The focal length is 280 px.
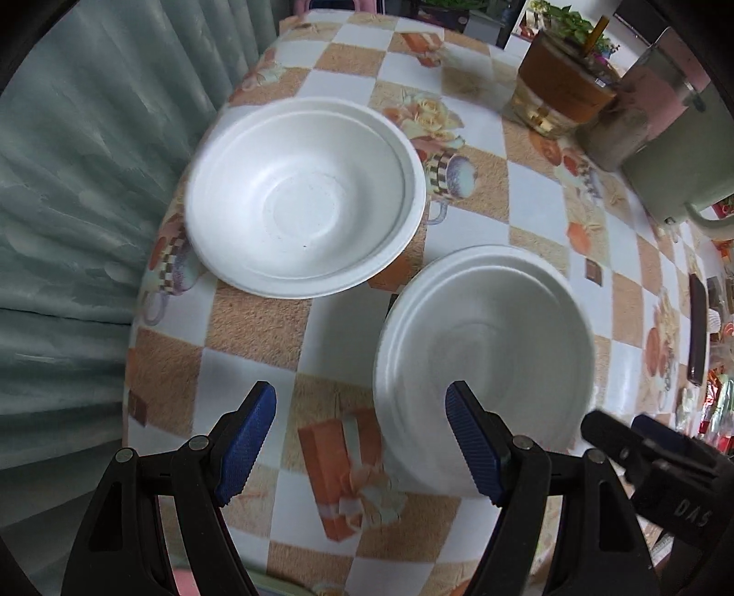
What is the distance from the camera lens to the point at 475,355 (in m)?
0.154

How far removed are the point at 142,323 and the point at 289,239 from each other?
113 millimetres

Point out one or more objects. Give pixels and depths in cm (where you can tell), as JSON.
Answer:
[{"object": "curtain", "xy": [69, 206]}, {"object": "checked worktop", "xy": [257, 321], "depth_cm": 15.1}]

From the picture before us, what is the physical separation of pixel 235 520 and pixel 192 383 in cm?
9.5

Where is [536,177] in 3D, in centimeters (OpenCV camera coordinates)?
(13.9, -10.7, 17.7)

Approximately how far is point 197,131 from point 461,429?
761mm

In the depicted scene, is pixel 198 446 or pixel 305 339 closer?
pixel 198 446

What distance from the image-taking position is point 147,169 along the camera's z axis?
0.363 meters

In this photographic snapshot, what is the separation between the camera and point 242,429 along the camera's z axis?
7.8 cm

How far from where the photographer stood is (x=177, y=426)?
0.137 m

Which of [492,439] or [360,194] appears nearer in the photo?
[492,439]

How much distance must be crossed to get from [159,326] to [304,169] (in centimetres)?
13.3

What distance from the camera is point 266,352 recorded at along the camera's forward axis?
0.492ft

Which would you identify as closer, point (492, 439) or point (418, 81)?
point (492, 439)

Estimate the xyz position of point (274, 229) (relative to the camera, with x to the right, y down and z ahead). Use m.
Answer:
(-0.051, -0.048, 0.153)

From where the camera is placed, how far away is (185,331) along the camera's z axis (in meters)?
0.145

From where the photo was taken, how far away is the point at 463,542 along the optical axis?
14.4 cm

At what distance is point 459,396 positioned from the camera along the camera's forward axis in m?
0.095
